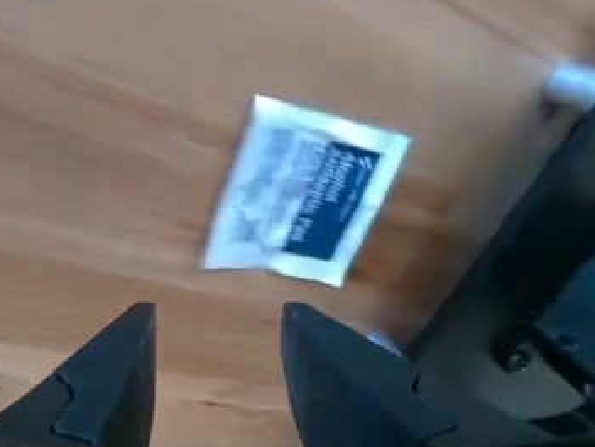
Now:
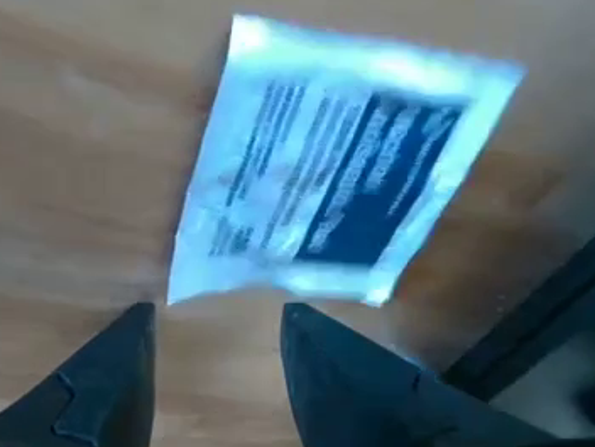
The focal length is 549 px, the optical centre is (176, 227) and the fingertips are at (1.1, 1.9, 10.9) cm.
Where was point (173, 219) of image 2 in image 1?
[211, 216]
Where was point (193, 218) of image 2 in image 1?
[224, 214]
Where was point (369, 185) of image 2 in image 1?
[328, 199]
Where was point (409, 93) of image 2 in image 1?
[350, 144]
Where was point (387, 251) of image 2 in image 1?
[339, 247]
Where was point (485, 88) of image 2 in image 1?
[391, 146]
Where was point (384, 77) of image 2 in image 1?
[336, 133]
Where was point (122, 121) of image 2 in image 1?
[190, 152]
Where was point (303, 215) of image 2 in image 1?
[288, 217]
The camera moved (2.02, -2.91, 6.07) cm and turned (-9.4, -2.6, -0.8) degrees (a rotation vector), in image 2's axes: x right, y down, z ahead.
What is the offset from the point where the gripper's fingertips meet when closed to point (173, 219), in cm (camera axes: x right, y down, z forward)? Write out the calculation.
Match in image 1: (211, 216)
Lens distortion: small
With the camera's turn undone = (211, 216) rotated by (9.4, 2.6, 0.8) degrees = (238, 125)
Parallax in y = 125 - 219 = -94 px
Pixels from centre = 125 - 227 = -102 px
Depth = (focal length * move down - pixels from centre * move ahead) / parallax = (549 * (-2.91) - (-102) * 6.07) / (-94) = (-1597.59 - (-619.14)) / (-94) = -978.45 / (-94) = 10.4 cm
Right of the camera = (x - centre x) * depth / focal length = (173 - 176) * 10.4 / 549 = -0.1 cm
Down from the camera = (y - centre y) * depth / focal length = (219 - 227) * 10.4 / 549 = -0.2 cm
Offset = (right, down, depth) - fingertips = (-0.1, -0.2, 10.4) - (1.1, 1.9, 10.9) = (-1.2, -2.1, -0.5) cm
Between the fingers? no
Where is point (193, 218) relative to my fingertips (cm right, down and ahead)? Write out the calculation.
Match in image 1: (224, 214)
Lens distortion: small
With the camera's turn undone = (224, 214) rotated by (9.4, 2.6, 0.8) degrees = (251, 123)
Parallax in y = 123 - 218 = -95 px
Pixels from centre = 123 - 227 = -104 px
Depth = (focal length * move down - pixels from centre * move ahead) / parallax = (549 * (-2.91) - (-104) * 6.07) / (-95) = (-1597.59 - (-631.28)) / (-95) = -966.31 / (-95) = 10.2 cm
Right of the camera = (x - centre x) * depth / focal length = (193 - 176) * 10.2 / 549 = 0.3 cm
Down from the camera = (y - centre y) * depth / focal length = (218 - 227) * 10.2 / 549 = -0.2 cm
Offset = (right, down, depth) - fingertips = (0.3, -0.2, 10.2) - (1.1, 1.9, 10.9) = (-0.8, -2.1, -0.7) cm
Between the fingers? no
